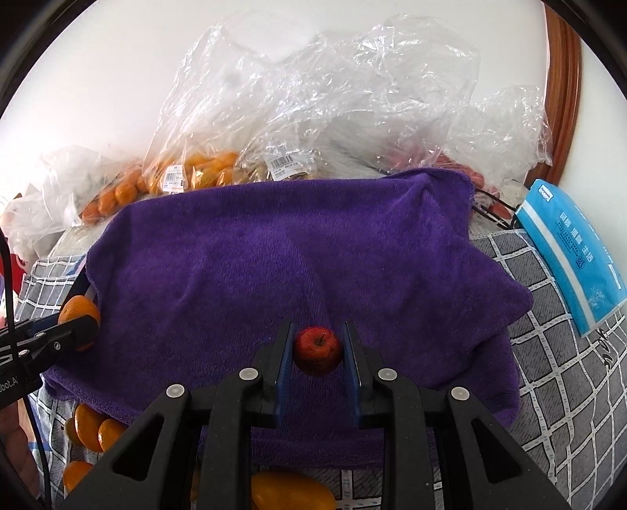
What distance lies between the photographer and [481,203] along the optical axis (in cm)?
21.9

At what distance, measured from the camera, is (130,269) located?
0.185 m

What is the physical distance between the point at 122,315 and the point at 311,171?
0.219 m

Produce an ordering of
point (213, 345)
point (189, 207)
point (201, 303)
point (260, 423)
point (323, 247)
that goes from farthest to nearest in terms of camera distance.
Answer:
point (189, 207) > point (323, 247) > point (201, 303) > point (213, 345) > point (260, 423)

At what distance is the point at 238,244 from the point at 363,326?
12.4 cm

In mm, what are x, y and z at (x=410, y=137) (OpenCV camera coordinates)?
(90, -127, 200)

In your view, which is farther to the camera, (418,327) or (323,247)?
(323,247)

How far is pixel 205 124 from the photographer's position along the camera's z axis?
0.807ft

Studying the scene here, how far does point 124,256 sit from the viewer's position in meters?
0.193

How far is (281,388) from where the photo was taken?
7.3cm

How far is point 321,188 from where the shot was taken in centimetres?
20.7

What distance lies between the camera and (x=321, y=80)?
7.09 inches

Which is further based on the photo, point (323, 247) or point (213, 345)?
point (323, 247)

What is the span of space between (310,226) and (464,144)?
0.789 ft

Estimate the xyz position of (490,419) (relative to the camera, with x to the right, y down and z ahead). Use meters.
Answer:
(0.052, 0.046, 0.048)

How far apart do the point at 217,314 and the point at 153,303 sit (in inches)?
2.52

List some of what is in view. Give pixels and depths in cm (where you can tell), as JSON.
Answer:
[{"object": "yellow-orange fruit", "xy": [290, 490]}, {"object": "small red apple", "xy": [318, 350], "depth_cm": 10.2}]

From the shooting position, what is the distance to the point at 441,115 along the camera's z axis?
0.162 metres
